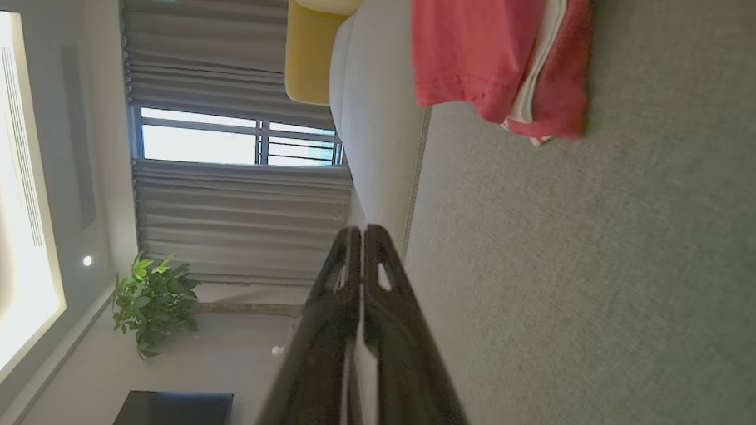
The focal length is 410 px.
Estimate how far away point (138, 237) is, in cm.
398.7
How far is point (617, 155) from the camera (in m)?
0.152
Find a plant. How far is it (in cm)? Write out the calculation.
Pixel: (152, 296)
Edge pixels: (115, 324), (188, 279)
Apparent size = √((188 - 115)² + (324 - 279)²) = 86 px
Actual size ≈ 67.2 cm
Distance from the camera = focal length × actual size / apparent size = 410 × 67.2 / 86 = 320.4 cm
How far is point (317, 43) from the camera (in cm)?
264.4
